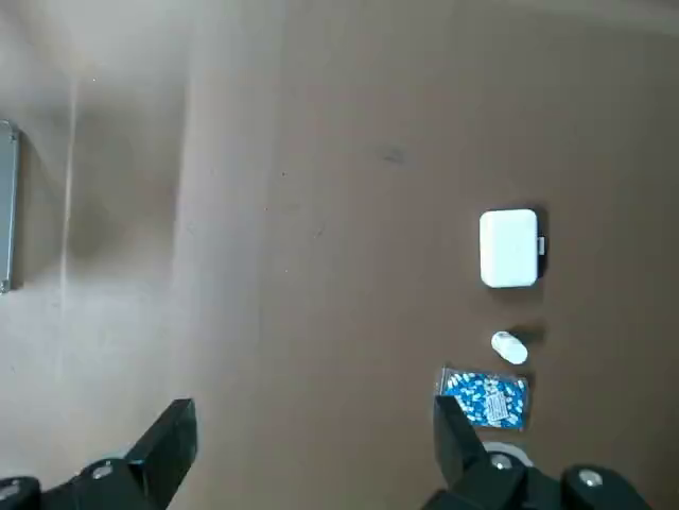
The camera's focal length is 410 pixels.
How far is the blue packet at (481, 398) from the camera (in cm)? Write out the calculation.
Physical span ≈ 13.6 cm
Endpoints: (440, 394), (527, 404)
Apparent span = √((527 - 440)² + (404 - 394)²) = 88 px
Distance = focal length × physical span / apparent span = 410 × 13.6 / 88 = 63.4 cm
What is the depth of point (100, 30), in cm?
57.3
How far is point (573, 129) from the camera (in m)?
0.589
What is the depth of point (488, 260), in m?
0.586
